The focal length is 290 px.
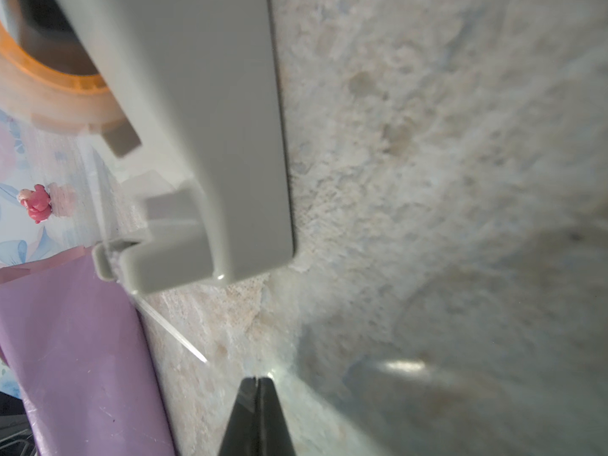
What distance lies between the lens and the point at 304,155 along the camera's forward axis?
0.252 feet

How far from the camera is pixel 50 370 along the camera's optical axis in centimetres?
15.5

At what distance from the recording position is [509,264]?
0.182 ft

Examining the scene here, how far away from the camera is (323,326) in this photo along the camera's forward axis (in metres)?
0.086

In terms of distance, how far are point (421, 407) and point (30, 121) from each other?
11.3cm

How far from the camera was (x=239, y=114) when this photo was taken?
6.8 centimetres

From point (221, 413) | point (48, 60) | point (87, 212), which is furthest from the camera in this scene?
point (87, 212)

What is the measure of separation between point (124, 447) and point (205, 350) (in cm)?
12.2

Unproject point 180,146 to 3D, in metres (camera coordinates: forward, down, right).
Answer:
(0.058, -0.017, -0.027)

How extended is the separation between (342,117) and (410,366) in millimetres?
57

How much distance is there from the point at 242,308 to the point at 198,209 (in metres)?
0.057

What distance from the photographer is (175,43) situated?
0.183 feet

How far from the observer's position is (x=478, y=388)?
63mm

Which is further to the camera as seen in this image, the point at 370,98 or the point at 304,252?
the point at 304,252

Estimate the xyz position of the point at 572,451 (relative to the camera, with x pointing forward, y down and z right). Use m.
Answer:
(0.056, 0.035, 0.044)

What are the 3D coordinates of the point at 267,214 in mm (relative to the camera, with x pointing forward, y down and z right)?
(75, -3, -11)

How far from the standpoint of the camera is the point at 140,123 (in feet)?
0.196

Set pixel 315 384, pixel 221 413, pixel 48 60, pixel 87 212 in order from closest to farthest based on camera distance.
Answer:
1. pixel 48 60
2. pixel 315 384
3. pixel 221 413
4. pixel 87 212

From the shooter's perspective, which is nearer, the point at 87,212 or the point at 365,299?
the point at 365,299

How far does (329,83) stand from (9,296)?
202mm

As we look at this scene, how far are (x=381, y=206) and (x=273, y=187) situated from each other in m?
0.028

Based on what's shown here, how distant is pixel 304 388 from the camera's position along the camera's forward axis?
0.098 metres
